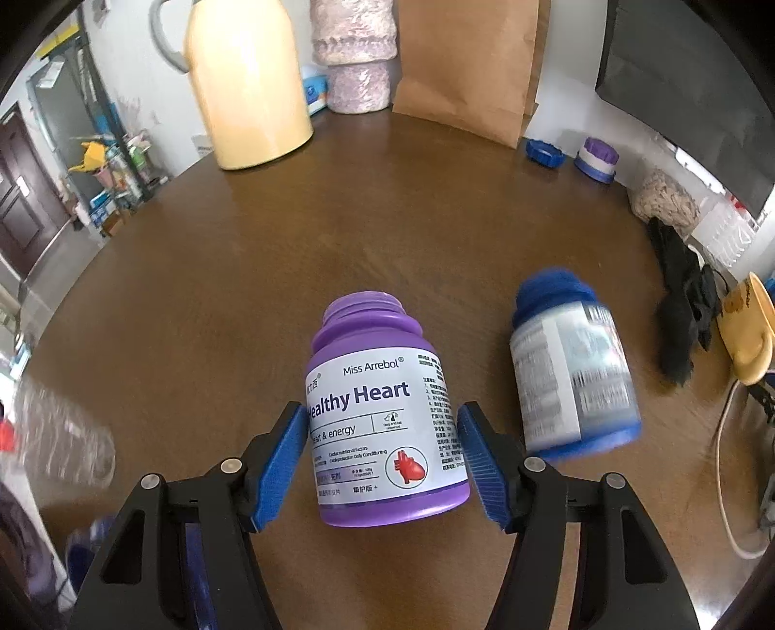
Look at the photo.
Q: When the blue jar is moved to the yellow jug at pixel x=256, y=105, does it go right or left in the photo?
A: left
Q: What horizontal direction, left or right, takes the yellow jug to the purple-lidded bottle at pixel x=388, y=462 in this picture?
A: right
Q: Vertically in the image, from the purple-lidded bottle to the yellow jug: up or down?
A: up
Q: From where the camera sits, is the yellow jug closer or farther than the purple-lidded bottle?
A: farther
